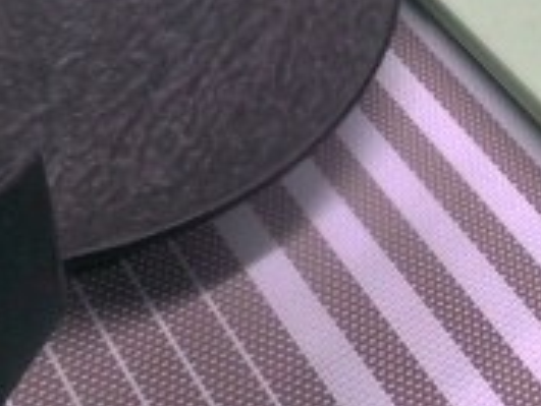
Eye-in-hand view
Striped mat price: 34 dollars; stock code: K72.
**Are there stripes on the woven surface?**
Yes, there are.

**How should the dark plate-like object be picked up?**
Grip it firmly by its rim and keep it level as you lift.

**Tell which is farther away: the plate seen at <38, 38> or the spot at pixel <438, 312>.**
the plate seen at <38, 38>

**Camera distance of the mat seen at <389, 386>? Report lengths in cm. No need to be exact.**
16 centimetres

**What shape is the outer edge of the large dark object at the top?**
Its outer edge is curved, like part of a circle.

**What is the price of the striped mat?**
The striped mat costs 34 dollars.

